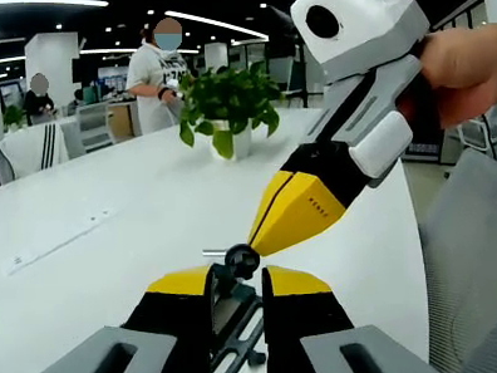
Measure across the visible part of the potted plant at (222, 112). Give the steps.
Actual size: about 28.8 cm
Opposite edges: (182, 112), (276, 112)
Apparent size = 276 - 182 = 94 px
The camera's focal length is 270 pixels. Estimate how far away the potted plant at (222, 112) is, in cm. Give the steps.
Distance = focal length * actual size / apparent size = 270 * 28.8 / 94 = 82.7 cm
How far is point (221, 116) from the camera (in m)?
0.759
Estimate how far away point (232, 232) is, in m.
0.440
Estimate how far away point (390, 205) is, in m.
0.463
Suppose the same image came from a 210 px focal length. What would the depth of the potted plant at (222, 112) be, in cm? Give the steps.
Distance = focal length * actual size / apparent size = 210 * 28.8 / 94 = 64.3 cm
